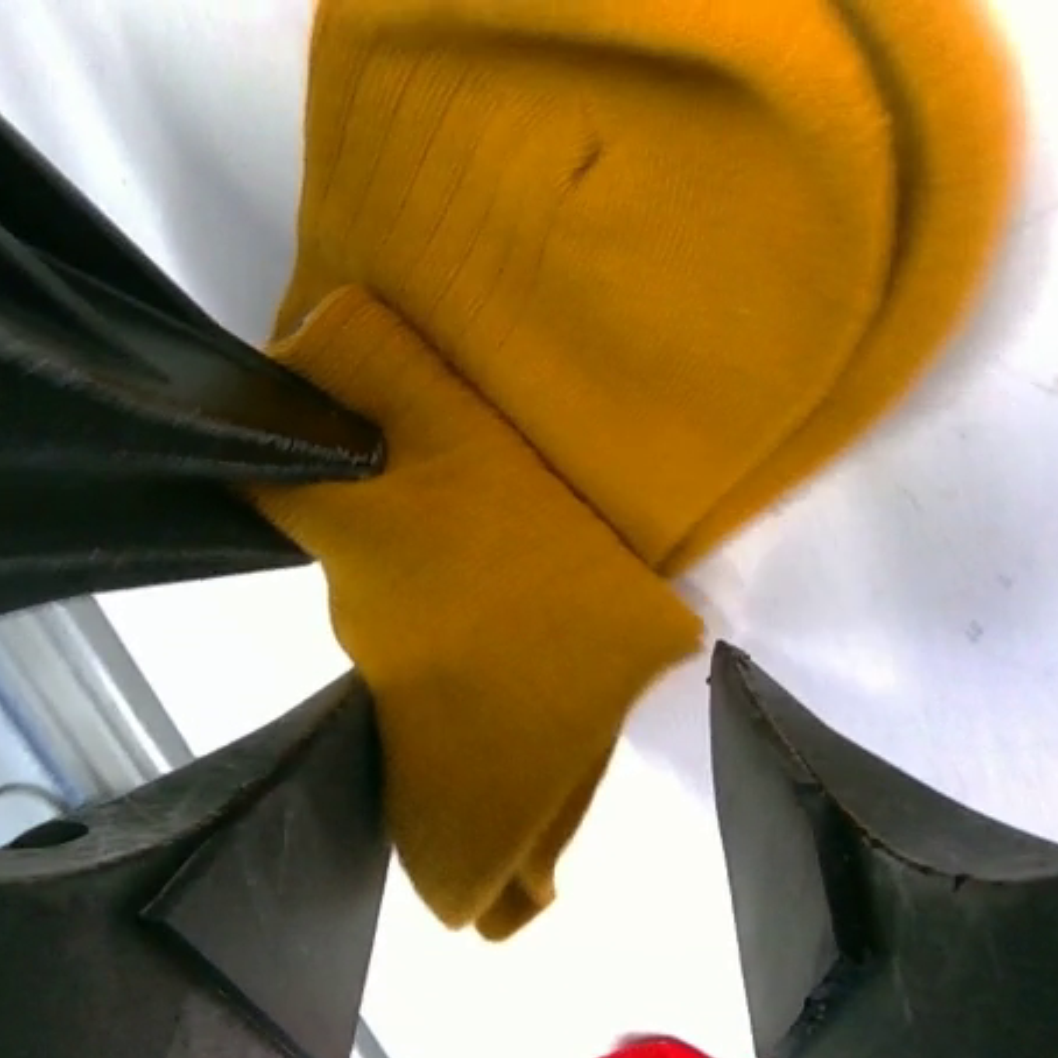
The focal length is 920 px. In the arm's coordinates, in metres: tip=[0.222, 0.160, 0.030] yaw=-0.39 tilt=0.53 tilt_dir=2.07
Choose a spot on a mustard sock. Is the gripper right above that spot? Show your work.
Mustard sock: at (632, 250)
Spot straight below the gripper: (559, 668)
Offset right in the image ~ 0.007 m
Offset up in the image ~ 0.065 m
Image right, in the arm's axes = (cos(yaw), sin(yaw)) = (cos(-0.39), sin(-0.39)) = (0.925, -0.380)
Image up, in the arm's axes = (-sin(yaw), cos(yaw)) = (0.380, 0.925)
Move = offset right * image right + offset up * image up = 0.007 * (0.925, -0.380) + 0.065 * (0.380, 0.925) = (0.031, 0.057) m
New position = tip + move = (0.222, 0.160) + (0.031, 0.057) = (0.253, 0.217) m
Length of the move = sqrt(0.031**2 + 0.057**2) = 0.065 m
Lined up (within 0.02 m)? 0.065 >= 0.02, so no
